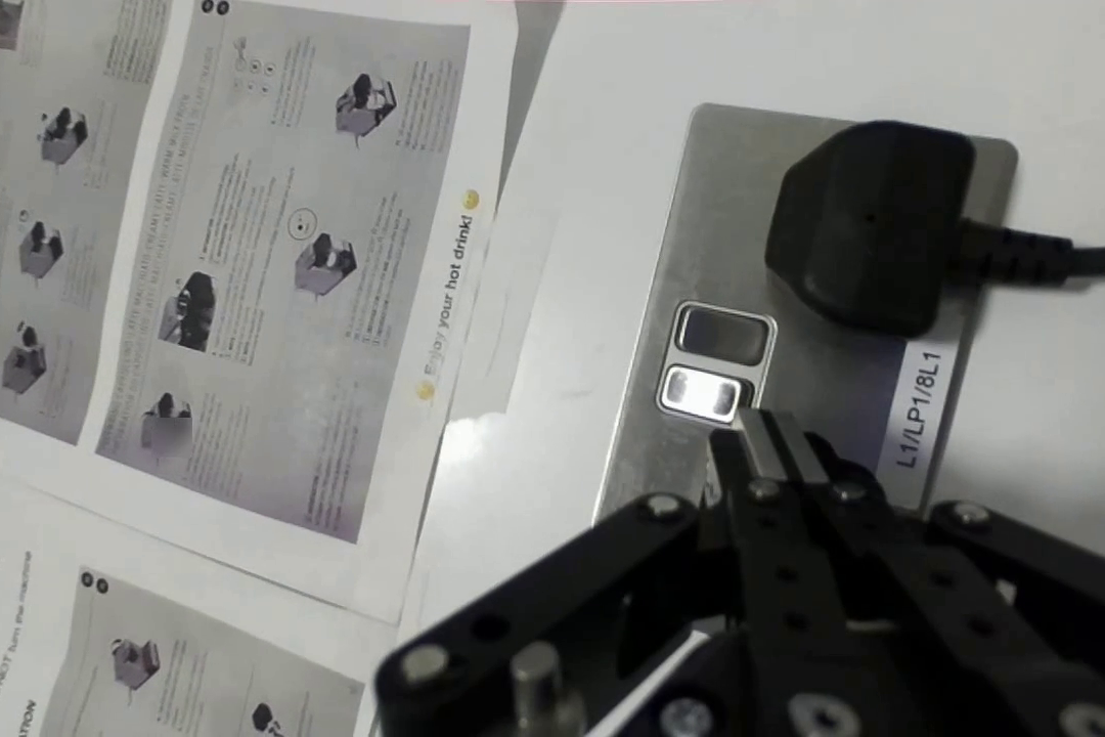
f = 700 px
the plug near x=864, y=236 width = 4.4 centimetres
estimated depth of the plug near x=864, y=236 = 16.6 centimetres
